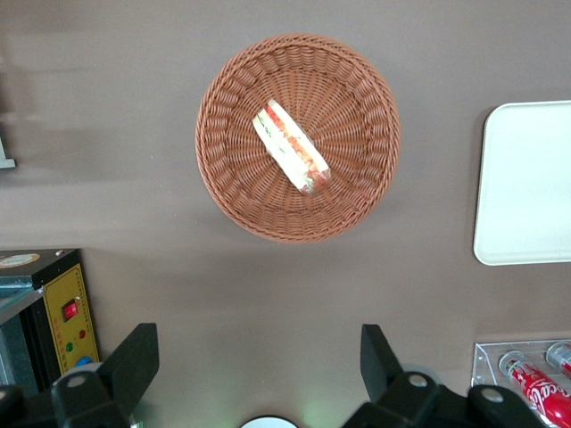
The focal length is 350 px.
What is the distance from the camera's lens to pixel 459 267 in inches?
23.66

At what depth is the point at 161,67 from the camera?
518mm

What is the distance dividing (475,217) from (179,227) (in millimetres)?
496

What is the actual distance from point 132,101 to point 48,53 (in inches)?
5.32

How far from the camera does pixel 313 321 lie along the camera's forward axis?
2.053 feet

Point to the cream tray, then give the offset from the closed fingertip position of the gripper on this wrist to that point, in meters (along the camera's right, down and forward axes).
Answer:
(525, 179), offset (0.401, -0.116, 0.398)

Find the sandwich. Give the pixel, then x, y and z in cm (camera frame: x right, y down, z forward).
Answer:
(291, 148), at (0.4, -9.2, 45.6)

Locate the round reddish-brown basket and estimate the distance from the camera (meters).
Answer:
(241, 179), 0.550 meters

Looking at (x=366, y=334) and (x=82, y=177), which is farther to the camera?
(x=82, y=177)

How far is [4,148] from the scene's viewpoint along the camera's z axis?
0.545m

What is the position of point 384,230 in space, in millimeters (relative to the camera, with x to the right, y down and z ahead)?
(163, 20, 583)

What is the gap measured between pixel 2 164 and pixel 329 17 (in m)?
0.550

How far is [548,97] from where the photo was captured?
1.743ft

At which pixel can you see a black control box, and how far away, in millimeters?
(53, 312), 509 millimeters

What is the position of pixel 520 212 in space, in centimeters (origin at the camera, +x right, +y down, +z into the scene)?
(39.0, -1.0, 57.6)

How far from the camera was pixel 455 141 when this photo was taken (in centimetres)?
54.7

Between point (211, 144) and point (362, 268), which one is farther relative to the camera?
point (362, 268)

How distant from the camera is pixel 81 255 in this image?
592 millimetres

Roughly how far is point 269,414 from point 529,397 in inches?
17.86

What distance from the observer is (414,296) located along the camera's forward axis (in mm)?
614

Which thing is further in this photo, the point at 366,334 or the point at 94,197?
the point at 94,197
